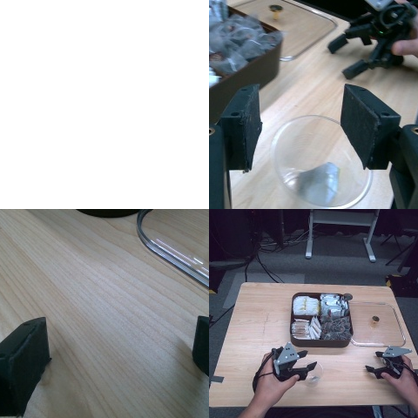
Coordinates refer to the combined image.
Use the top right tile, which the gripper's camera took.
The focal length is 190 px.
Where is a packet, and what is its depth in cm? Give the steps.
Pixel: (317, 183)
Edges: (296, 184), (337, 184)
Span in pixels = 337 - 296 = 41 px
Actual span: about 4.6 cm
Depth = focal length * actual span / span in pixels = 190 * 4.6 / 41 = 21.3 cm
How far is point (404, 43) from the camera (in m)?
0.29
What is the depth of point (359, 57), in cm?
39.9
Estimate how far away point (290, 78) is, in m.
0.33
